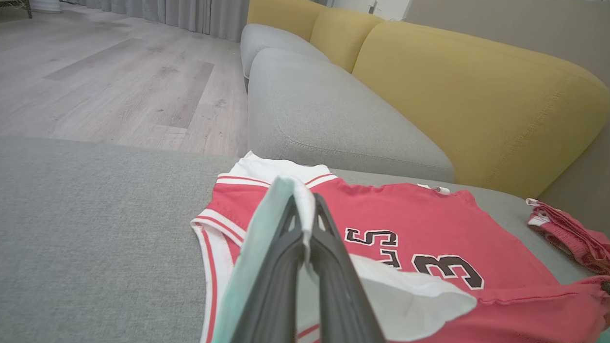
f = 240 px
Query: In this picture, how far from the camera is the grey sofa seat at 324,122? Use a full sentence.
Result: The camera is separated from the grey sofa seat at 324,122 by 59.5 cm.
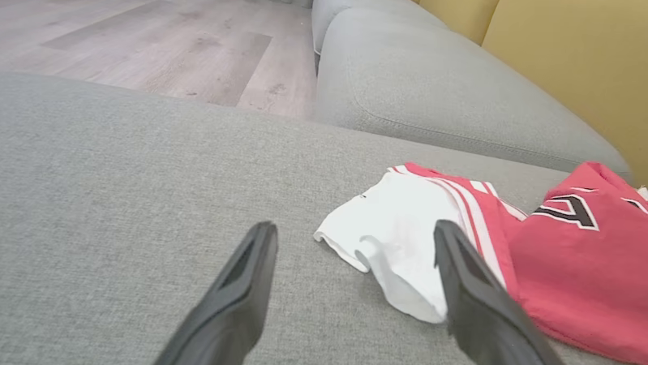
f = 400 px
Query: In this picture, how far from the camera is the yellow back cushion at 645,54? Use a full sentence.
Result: The camera is separated from the yellow back cushion at 645,54 by 76.3 cm.
